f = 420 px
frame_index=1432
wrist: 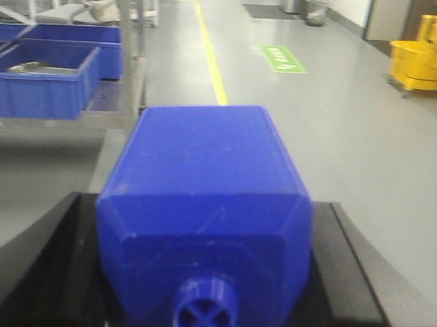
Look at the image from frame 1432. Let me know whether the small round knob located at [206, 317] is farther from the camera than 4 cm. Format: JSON {"estimate": true}
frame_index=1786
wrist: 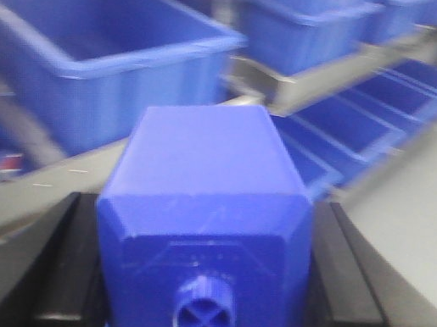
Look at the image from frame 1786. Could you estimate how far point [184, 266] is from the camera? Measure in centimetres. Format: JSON {"estimate_cm": 8.4}
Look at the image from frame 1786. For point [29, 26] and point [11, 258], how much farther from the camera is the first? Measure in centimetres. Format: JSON {"estimate_cm": 84.4}
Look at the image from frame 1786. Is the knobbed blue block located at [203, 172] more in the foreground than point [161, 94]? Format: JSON {"estimate": true}
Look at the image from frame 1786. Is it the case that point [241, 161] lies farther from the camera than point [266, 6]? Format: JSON {"estimate": false}
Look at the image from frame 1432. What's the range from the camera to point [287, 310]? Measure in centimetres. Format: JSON {"estimate_cm": 8.8}
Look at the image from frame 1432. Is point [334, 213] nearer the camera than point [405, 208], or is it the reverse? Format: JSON {"estimate": "point [334, 213]"}
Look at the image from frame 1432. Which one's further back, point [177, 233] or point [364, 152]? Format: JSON {"estimate": "point [364, 152]"}
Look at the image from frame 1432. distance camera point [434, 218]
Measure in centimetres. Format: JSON {"estimate_cm": 183.9}
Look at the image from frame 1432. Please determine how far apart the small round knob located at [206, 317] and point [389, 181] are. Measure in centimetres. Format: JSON {"estimate_cm": 213.3}
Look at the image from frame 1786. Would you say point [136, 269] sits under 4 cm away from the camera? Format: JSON {"estimate": false}
